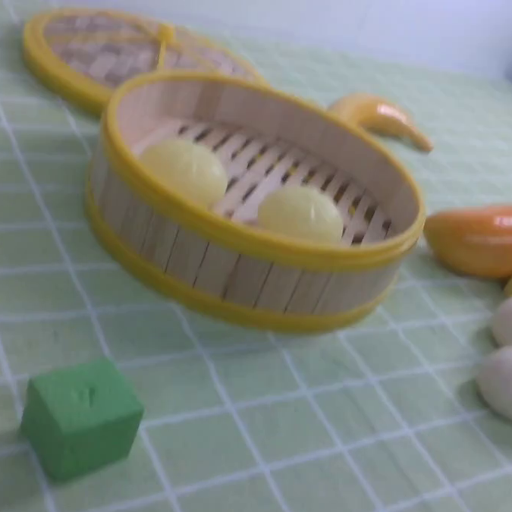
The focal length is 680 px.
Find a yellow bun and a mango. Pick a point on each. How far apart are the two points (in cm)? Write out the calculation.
Yellow bun: at (180, 163), depth: about 40.8 cm
Mango: at (483, 239), depth: about 52.4 cm
Gap in the image plane: about 21.3 cm
Depth gap = 52.4 - 40.8 = 11.6 cm
Total distance = sqrt(gap in the image plane^2 + depth gap^2) = sqrt(21.3^2 + 11.6^2) = 24.3 cm
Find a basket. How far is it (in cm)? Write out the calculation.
Position in the image: (267, 281)
Edges: (97, 149), (401, 260)
Apparent size = sqrt((401 - 97)^2 + (260 - 149)^2) = 324 px
True size: about 19.4 cm
Distance from the camera = focal length * true size / apparent size = 680 * 19.4 / 324 = 40.7 cm
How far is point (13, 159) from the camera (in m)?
0.46
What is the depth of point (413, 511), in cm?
34.3
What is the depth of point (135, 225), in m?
0.39
